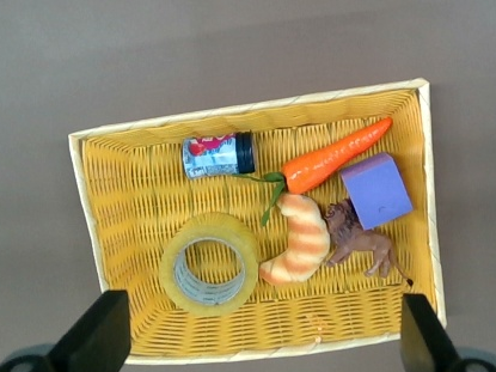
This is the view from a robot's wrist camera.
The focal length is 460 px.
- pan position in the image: not found
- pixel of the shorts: not in frame
